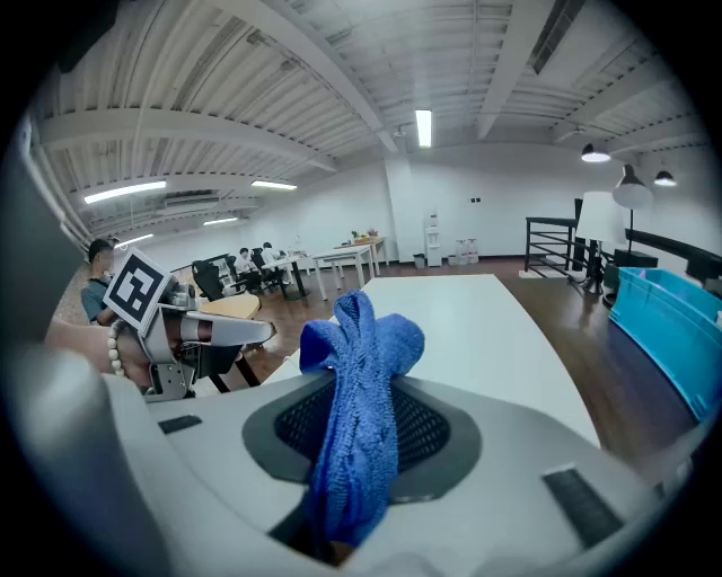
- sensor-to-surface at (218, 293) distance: 5.4 feet
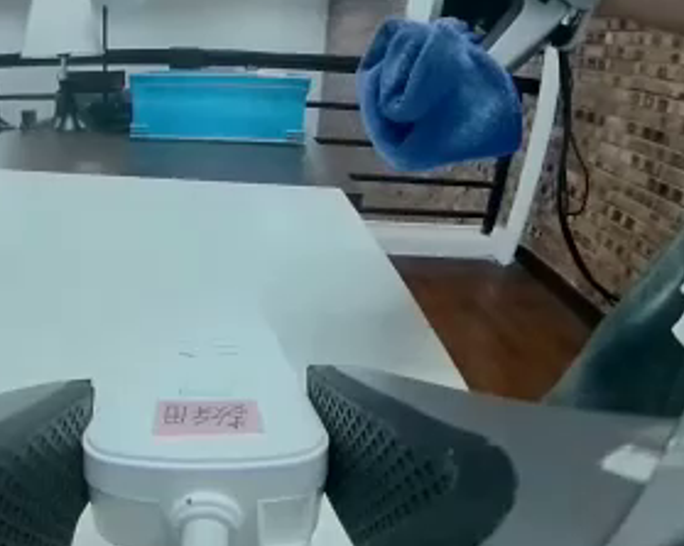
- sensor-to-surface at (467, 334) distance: 5.3 feet
